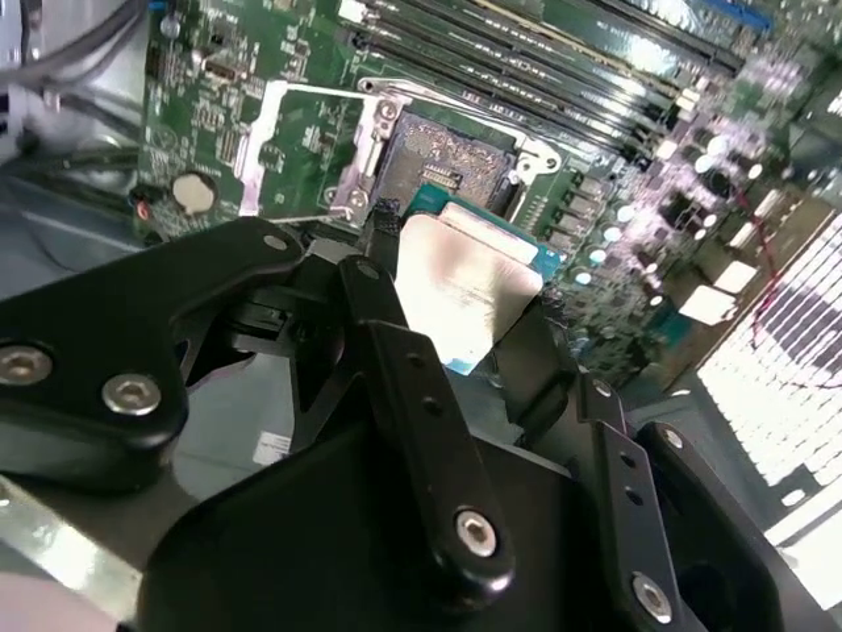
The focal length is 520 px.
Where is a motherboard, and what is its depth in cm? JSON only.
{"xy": [612, 125], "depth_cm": 24.1}
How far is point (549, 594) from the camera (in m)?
0.07
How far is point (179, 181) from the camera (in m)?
0.26
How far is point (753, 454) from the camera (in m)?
0.23
